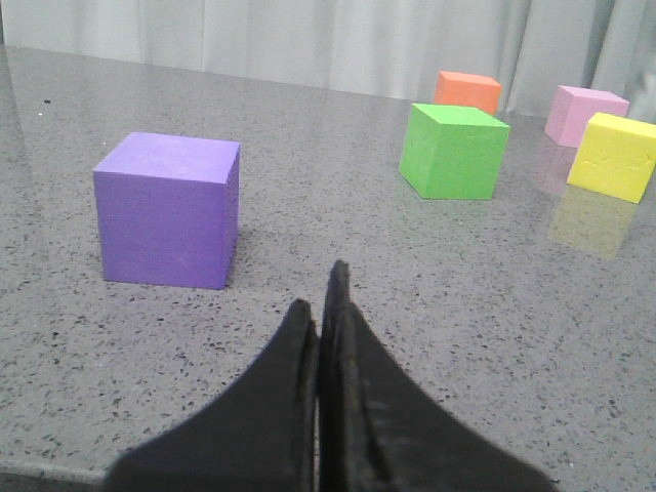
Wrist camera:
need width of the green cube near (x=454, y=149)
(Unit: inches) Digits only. 3.1
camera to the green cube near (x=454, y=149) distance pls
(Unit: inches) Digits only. 15.2
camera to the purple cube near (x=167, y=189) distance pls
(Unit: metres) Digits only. 0.232
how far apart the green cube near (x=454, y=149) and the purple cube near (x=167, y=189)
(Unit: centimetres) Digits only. 23.4
